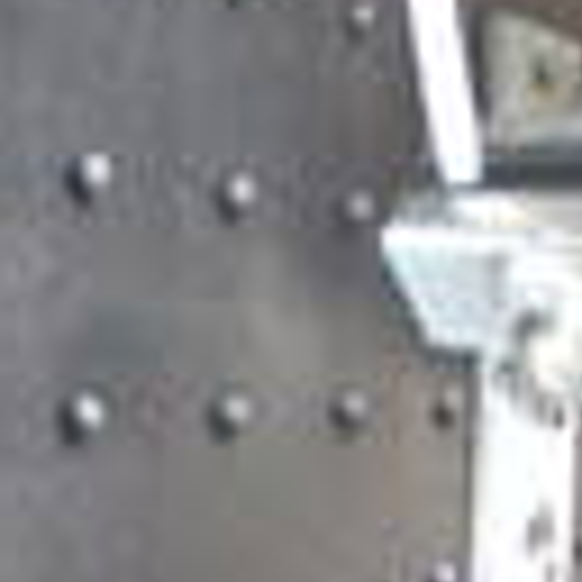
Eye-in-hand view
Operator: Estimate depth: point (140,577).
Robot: 0.134 m
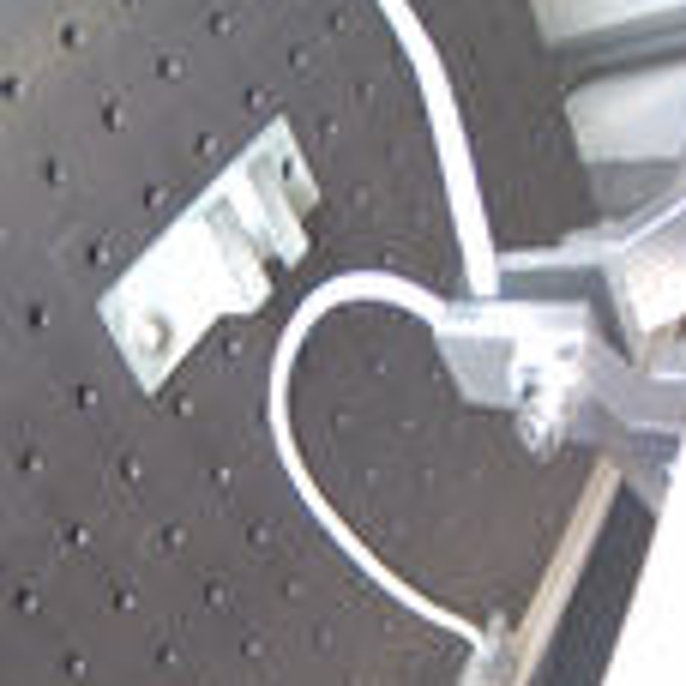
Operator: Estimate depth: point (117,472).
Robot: 0.206 m
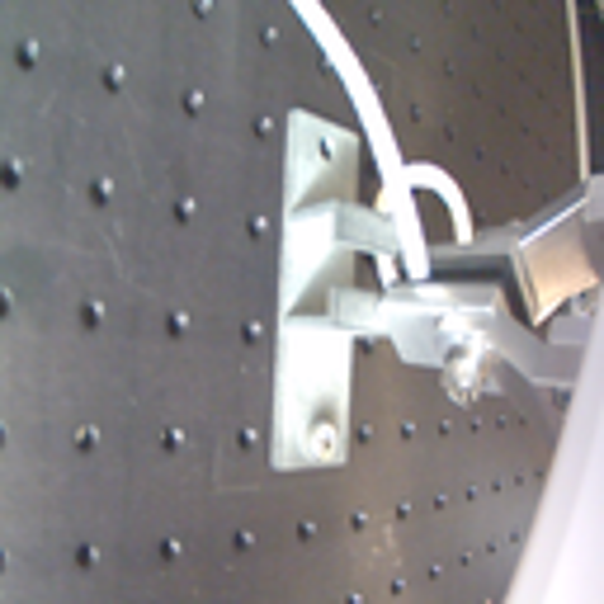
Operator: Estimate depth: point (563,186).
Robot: 0.294 m
